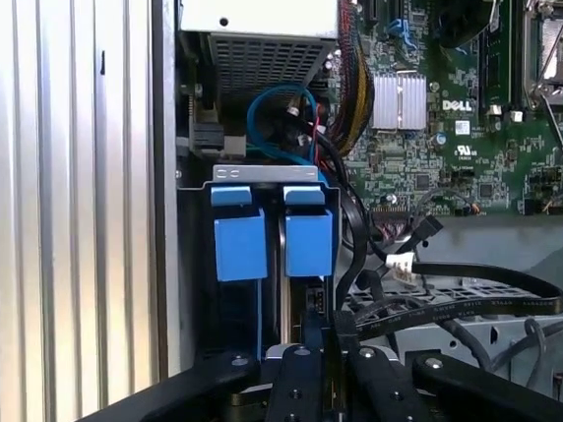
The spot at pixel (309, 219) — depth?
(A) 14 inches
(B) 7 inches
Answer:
(B)
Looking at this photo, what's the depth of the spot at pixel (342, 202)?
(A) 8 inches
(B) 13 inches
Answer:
(A)
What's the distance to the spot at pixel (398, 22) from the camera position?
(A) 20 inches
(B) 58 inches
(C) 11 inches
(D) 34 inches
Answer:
(C)
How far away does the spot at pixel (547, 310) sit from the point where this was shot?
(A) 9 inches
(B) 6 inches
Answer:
(B)
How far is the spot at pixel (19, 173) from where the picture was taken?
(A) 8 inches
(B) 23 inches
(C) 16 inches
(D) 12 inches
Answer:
(D)
